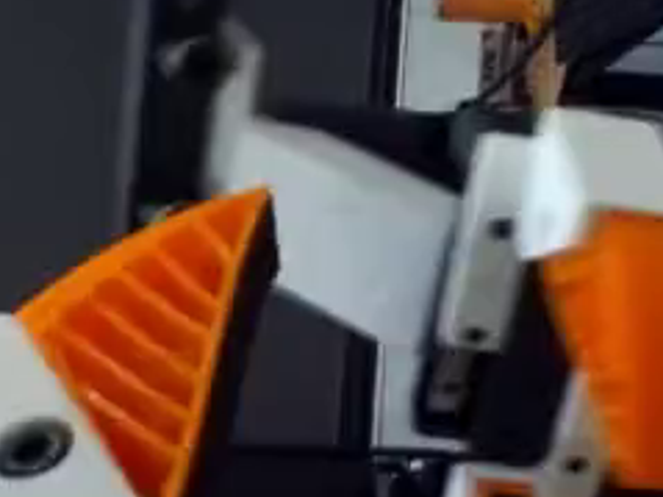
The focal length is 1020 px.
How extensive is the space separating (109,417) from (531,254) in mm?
163

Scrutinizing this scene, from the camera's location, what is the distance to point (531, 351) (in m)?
0.318

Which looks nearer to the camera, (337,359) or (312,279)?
(312,279)

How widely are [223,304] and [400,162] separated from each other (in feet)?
0.758

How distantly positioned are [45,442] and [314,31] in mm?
2251

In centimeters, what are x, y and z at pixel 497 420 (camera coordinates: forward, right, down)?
(33.6, 5.5, 5.7)

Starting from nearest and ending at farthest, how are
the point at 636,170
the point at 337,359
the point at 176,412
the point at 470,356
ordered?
the point at 176,412 < the point at 636,170 < the point at 470,356 < the point at 337,359

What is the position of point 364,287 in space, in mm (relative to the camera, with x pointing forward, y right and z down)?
(345, 12, 13)

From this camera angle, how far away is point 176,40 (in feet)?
1.119

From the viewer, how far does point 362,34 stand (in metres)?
2.309

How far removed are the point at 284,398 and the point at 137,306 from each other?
6.630 feet

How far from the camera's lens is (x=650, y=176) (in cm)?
24.4

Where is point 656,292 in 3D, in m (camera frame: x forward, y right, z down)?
(0.218, 0.072, 0.010)

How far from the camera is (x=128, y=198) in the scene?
0.373m

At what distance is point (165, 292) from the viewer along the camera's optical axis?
0.511 feet

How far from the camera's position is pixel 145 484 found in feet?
0.407

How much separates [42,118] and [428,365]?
2.115 m

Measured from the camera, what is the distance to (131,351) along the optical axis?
14.3 cm

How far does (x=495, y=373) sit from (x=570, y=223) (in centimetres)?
10.0

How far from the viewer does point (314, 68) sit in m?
2.276

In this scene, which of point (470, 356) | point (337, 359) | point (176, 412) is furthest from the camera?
point (337, 359)

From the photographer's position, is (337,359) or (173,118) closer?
(173,118)

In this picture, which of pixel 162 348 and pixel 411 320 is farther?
pixel 411 320
